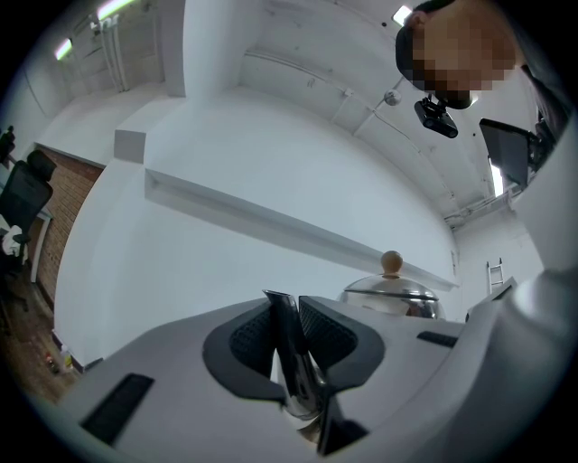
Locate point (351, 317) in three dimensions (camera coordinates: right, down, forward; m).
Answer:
(0.035, 0.049, 0.065)

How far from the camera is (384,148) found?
158.7cm

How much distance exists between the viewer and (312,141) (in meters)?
1.14

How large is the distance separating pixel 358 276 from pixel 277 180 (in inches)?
38.26

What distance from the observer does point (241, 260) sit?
2.589ft

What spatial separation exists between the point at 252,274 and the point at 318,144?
1258 mm

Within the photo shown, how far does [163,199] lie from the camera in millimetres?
713

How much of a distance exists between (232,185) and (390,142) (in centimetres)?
214.8

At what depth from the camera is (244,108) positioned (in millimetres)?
1018

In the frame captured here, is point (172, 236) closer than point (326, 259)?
Yes

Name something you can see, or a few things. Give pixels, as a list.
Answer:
- spout [281, 312]

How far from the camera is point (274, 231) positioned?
2.984 ft

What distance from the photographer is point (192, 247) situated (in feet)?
2.34

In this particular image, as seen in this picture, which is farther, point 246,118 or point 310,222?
point 246,118

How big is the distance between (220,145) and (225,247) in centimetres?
71.3

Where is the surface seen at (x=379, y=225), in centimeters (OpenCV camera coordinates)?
(80.3, -5.2, 109.3)

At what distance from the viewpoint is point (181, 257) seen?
674 millimetres

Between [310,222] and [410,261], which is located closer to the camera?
[310,222]
